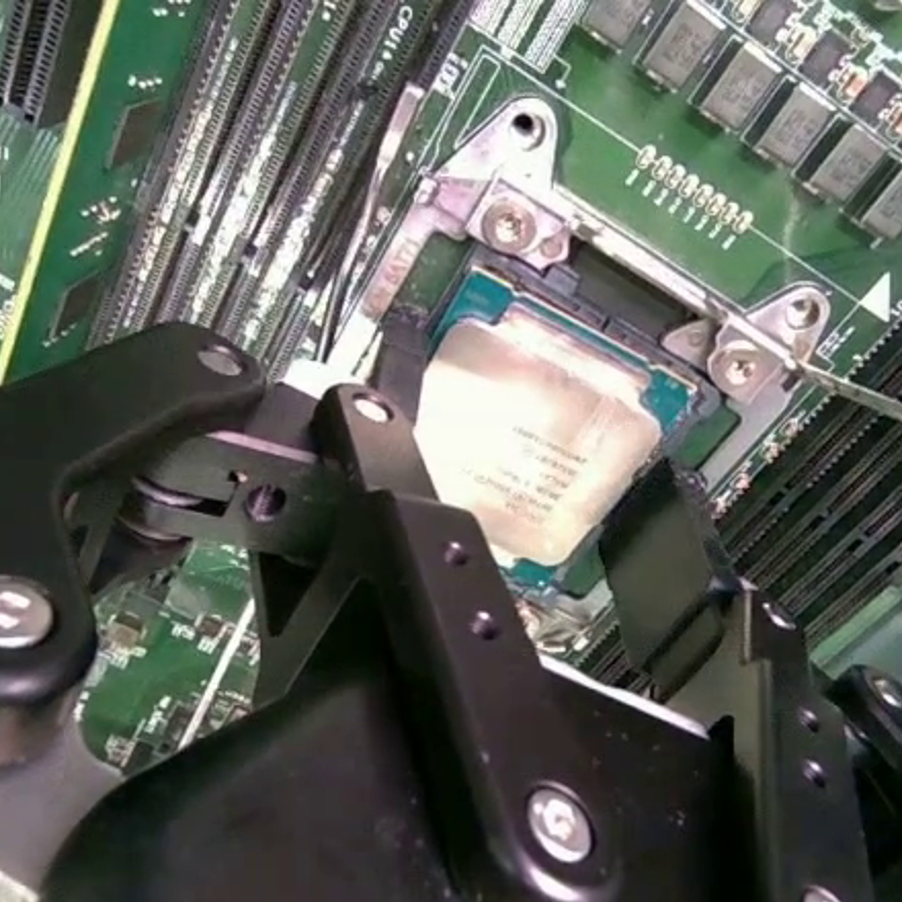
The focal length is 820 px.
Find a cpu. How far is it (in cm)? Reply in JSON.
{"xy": [538, 460], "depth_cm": 14.8}
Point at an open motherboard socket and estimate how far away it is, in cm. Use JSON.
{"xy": [495, 226], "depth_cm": 12.7}
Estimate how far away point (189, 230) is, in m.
0.13
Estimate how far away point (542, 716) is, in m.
0.07
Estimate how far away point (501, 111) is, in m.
0.12
